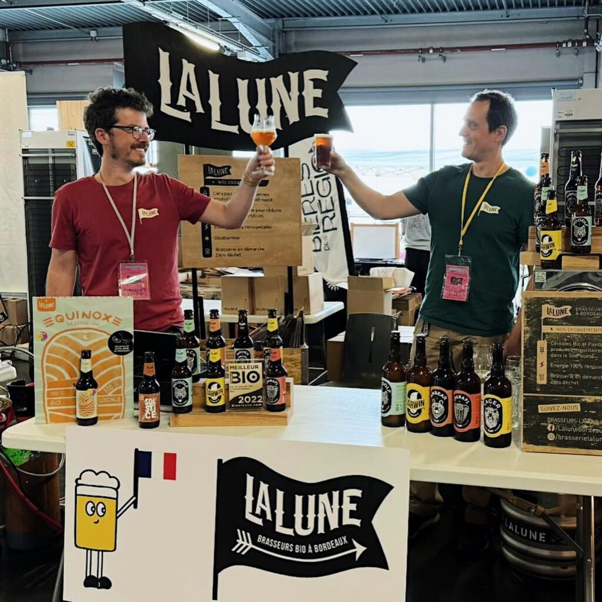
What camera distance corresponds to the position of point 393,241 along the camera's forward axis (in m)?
8.38

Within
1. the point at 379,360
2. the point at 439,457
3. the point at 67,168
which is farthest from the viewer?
the point at 67,168

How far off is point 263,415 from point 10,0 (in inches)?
293

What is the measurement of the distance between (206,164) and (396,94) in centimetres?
670

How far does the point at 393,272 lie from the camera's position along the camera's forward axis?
626cm

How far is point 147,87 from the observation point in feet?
8.61

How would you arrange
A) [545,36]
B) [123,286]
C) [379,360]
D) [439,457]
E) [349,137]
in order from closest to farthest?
[439,457], [123,286], [379,360], [545,36], [349,137]

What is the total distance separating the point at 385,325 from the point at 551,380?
2052mm

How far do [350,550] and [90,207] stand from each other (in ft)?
4.73

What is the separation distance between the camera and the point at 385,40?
8.67 m

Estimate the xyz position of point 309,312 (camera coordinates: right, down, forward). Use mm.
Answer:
(56, 75, 4449)

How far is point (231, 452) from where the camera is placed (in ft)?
5.44

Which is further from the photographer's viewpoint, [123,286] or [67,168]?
[67,168]

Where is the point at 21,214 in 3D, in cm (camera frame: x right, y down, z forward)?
(-254, -79, 614)

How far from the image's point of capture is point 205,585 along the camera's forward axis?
5.39 feet

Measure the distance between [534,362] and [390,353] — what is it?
14.1 inches

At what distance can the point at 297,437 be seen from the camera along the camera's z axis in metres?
1.72

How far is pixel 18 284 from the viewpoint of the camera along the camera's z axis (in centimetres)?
634

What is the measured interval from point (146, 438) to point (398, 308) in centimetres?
417

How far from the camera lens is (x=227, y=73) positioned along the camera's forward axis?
2697mm

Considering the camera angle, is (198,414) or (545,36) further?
(545,36)

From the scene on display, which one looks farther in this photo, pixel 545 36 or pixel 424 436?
pixel 545 36

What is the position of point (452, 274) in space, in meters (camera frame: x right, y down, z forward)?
(0.58, -0.10, 2.60)
